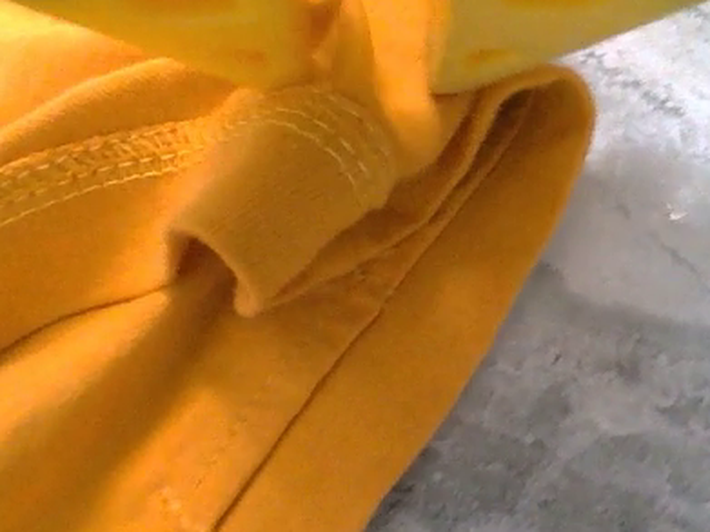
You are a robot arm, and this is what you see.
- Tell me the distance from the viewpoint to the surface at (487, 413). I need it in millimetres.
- 86 millimeters
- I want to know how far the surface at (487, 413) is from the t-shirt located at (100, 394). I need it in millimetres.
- 47 millimeters
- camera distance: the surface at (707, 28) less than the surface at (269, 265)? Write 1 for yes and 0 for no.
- 0
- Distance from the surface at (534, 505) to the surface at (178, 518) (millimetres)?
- 41 millimeters
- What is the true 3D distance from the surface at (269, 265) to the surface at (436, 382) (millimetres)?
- 24 millimeters
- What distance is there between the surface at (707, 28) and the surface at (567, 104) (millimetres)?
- 30 millimeters
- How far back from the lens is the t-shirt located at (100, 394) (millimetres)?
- 86 millimeters
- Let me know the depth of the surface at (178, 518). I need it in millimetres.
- 81 millimeters
